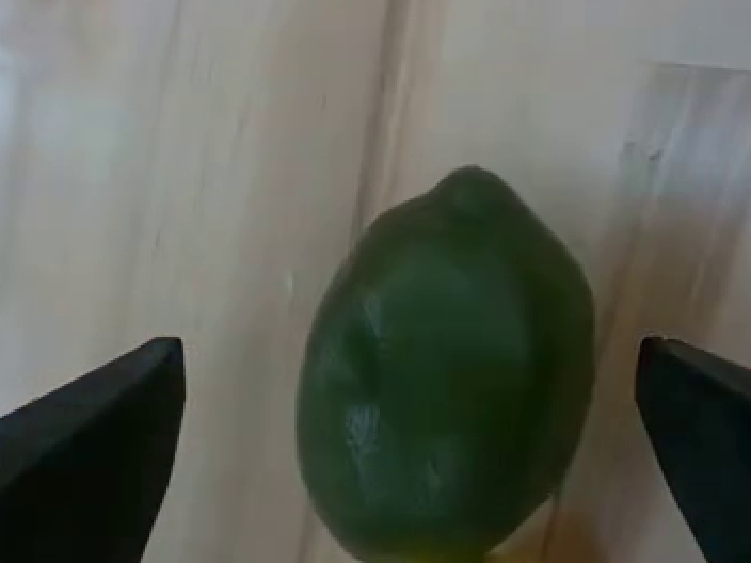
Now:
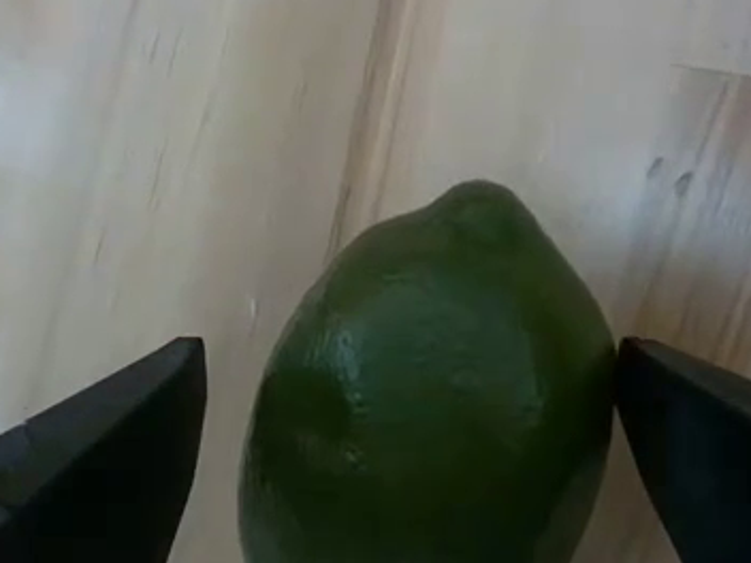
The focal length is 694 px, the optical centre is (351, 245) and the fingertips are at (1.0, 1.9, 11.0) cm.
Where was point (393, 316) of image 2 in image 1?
[408, 289]
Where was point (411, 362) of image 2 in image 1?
[425, 327]
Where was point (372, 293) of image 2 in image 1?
[388, 270]
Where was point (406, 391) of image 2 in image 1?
[423, 352]
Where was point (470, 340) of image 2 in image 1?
[466, 303]
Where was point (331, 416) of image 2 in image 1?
[363, 374]
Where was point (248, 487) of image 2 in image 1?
[302, 430]
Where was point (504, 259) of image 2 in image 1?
[496, 236]
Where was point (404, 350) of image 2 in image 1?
[419, 318]
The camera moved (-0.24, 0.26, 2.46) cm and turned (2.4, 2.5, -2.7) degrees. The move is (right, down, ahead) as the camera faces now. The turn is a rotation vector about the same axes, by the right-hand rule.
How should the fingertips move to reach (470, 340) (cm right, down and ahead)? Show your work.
Match in image 1: (466, 303)
Lens distortion: small
With the camera's turn undone = (466, 303) rotated by (-2.4, -2.5, 2.7) degrees = (432, 337)
Parallax in x = 432 − 470 = -38 px
Pixels from centre = 432 − 351 = 81 px
Depth = (focal length × move right − pixels from centre × move ahead) ÷ parallax = (694 × (-0.24) − 81 × 2.46) ÷ (-38) = (-166.56 − 199.26) ÷ (-38) = -365.82 ÷ (-38) = 9.6 cm
Right of the camera = (x − centre x) × depth ÷ focal length = (470 − 351) × 9.6 ÷ 694 = 1.6 cm
Down from the camera = (y − centre y) × depth ÷ focal length = (340 − 245) × 9.6 ÷ 694 = 1.3 cm
From the fingertips = (right, down, depth) − fingertips = (1.6, 1.3, 9.6) − (1.0, 1.9, 11.0) = (0.6, -0.6, -1.4) cm
Between the fingers? yes
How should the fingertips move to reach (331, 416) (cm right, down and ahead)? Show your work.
Match in image 1: (363, 374)
Lens distortion: small, but the point shifts too little to triangulate reliably
Depth by eye ≈ 9.3 cm
Right of the camera = (x − centre x) × depth ÷ focal length = (331 − 351) × 9.3 ÷ 694 = -0.3 cm
Down from the camera = (y − centre y) × depth ÷ focal length = (416 − 245) × 9.3 ÷ 694 = 2.3 cm
From the fingertips = (right, down, depth) − fingertips = (-0.3, 2.3, 9.3) − (1.0, 1.9, 11.0) = (-1.3, 0.4, -1.7) cm
Between the fingers? yes
